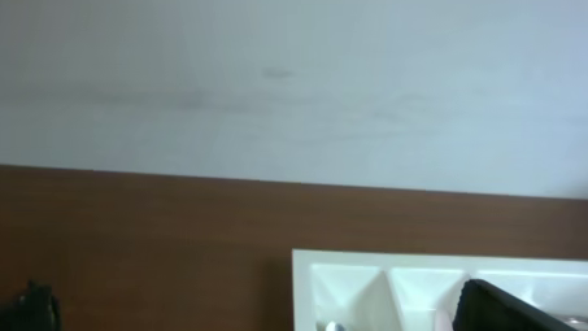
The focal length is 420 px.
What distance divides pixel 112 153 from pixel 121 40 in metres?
0.18

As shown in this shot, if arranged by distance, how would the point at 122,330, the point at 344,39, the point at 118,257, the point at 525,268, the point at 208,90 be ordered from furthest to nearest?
the point at 208,90 > the point at 344,39 > the point at 118,257 > the point at 525,268 > the point at 122,330

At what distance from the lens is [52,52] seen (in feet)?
1.85

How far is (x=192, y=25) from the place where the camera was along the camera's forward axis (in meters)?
0.54

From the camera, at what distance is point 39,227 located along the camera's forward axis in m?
0.52

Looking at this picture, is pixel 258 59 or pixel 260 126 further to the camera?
pixel 260 126

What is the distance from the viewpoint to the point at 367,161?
630mm

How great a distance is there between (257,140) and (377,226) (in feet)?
0.68

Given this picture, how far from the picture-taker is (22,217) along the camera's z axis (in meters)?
0.54

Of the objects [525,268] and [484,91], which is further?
[484,91]

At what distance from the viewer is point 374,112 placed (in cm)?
59.5

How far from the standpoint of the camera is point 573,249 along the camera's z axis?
54.4cm

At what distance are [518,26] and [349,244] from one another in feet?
1.12

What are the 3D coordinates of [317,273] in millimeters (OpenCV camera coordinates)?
(22, 107, 425)

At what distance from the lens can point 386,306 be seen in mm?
406

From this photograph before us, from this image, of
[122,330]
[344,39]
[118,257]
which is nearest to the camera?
[122,330]

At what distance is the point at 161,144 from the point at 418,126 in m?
0.38

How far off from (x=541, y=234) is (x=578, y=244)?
0.04 m

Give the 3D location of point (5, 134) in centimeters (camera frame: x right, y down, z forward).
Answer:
(-45.5, -4.9, 62.6)

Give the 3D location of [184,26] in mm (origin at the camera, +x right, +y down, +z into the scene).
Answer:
(-145, -184, 545)

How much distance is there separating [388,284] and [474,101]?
0.31m

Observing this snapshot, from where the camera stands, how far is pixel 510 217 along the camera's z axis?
0.60 metres

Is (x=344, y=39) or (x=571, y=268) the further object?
(x=344, y=39)
